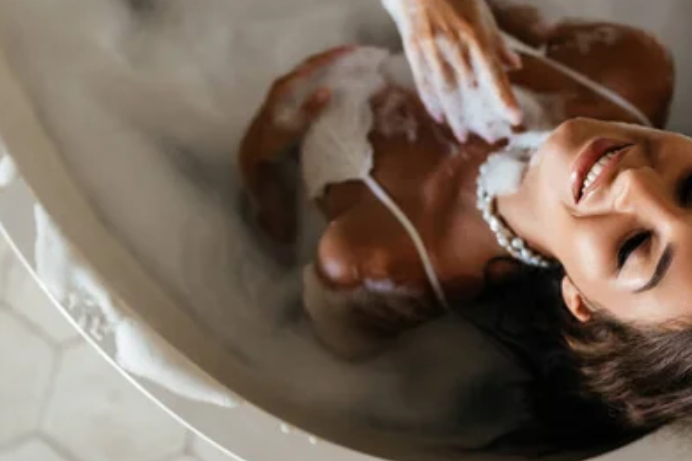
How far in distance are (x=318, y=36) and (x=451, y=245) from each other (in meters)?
0.42

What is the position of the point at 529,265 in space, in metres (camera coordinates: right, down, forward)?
(0.17, 0.03, 0.89)

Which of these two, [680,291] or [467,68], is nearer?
[680,291]

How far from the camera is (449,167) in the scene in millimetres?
961

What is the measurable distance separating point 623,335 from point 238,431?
328 millimetres

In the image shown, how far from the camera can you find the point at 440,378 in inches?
43.3

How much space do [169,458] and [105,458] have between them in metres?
0.08

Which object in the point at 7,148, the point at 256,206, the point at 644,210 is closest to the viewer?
the point at 644,210

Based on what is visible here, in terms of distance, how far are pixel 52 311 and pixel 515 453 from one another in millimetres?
644

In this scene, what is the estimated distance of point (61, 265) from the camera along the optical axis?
2.72 feet

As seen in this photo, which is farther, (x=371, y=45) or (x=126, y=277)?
(x=371, y=45)

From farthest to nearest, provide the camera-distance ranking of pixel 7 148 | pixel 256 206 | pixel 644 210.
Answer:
pixel 256 206 → pixel 7 148 → pixel 644 210

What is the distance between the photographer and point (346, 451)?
796 millimetres

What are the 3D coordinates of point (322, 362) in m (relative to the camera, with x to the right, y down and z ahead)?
(-0.03, 0.15, 1.05)

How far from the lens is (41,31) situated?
1063 millimetres

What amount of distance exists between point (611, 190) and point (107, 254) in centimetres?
48

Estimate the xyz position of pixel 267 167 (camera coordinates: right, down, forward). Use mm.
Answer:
(-90, -72, 1079)

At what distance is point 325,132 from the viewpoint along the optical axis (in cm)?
100

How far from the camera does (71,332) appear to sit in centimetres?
123

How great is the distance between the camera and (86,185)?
0.98 metres

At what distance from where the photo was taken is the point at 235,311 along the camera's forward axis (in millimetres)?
1041

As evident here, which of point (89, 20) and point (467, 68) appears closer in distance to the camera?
point (467, 68)

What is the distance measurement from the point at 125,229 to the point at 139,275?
7cm
